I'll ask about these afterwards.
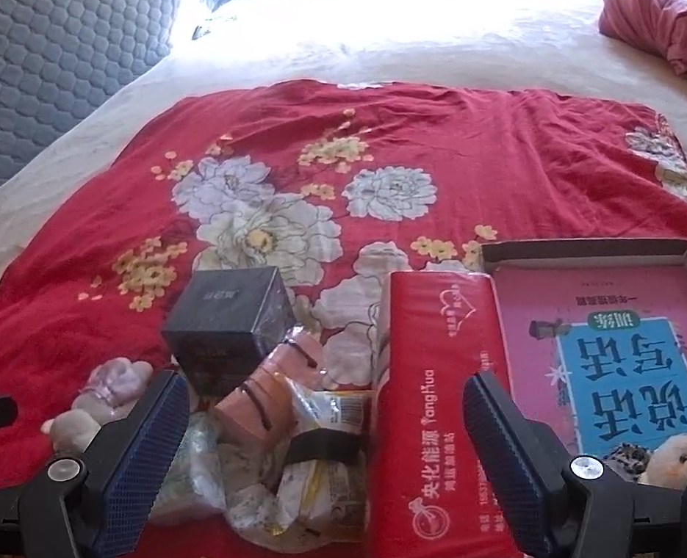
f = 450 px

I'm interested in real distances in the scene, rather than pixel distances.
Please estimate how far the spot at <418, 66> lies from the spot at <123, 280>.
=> About 653 millimetres
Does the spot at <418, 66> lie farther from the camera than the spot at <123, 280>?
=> Yep
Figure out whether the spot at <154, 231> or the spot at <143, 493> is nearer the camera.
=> The spot at <143, 493>
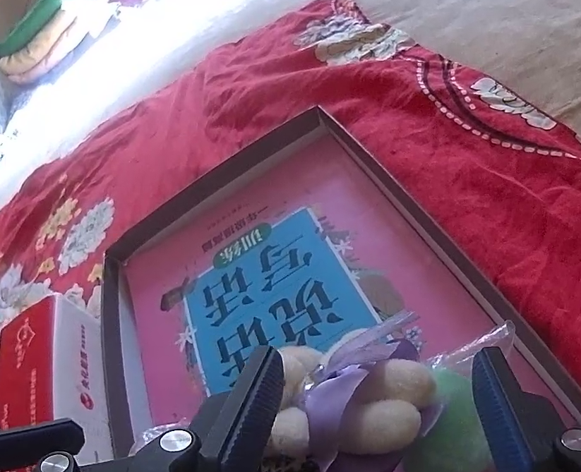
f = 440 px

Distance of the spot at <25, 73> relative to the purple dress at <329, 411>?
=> About 2107 millimetres
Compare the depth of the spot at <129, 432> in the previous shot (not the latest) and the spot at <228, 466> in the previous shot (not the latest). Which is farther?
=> The spot at <228, 466> in the previous shot (not the latest)
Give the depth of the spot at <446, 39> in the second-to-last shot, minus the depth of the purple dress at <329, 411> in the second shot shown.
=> 773 millimetres
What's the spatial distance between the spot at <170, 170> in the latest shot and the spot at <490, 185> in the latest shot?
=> About 347 millimetres
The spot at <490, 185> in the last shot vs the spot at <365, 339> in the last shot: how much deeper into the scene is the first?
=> About 84 millimetres
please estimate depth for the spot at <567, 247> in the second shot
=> About 196 millimetres
